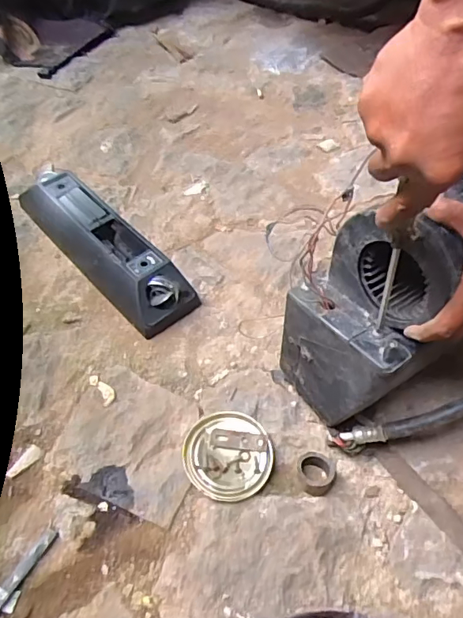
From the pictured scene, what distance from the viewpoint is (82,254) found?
0.763 metres

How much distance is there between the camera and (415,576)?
505 millimetres

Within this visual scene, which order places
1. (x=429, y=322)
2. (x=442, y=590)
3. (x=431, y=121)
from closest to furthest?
(x=431, y=121)
(x=429, y=322)
(x=442, y=590)

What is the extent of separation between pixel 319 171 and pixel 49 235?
0.531 meters

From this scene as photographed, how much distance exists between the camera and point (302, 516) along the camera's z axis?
0.533m

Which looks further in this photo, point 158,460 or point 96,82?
point 96,82

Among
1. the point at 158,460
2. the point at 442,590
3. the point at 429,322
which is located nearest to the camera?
the point at 429,322

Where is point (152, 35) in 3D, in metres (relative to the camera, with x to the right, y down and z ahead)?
(-0.213, -0.740, 1.336)

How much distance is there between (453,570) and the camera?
0.508m

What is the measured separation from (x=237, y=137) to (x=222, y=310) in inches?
19.30

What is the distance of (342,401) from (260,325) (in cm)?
20.5

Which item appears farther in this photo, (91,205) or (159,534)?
(91,205)

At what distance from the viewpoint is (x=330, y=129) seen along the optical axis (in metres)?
1.096

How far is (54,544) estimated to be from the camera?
526mm

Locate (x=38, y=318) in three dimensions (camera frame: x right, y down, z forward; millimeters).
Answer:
(-282, 13, 720)

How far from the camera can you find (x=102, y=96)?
117.1 cm

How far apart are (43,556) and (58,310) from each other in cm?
34.3

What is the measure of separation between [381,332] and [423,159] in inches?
9.00

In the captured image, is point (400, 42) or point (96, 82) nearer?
point (400, 42)

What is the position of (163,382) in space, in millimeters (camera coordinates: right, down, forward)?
(-90, 96, 651)

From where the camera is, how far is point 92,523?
0.542 meters

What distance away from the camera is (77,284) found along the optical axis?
77.1 centimetres

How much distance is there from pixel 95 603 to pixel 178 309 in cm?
37.5
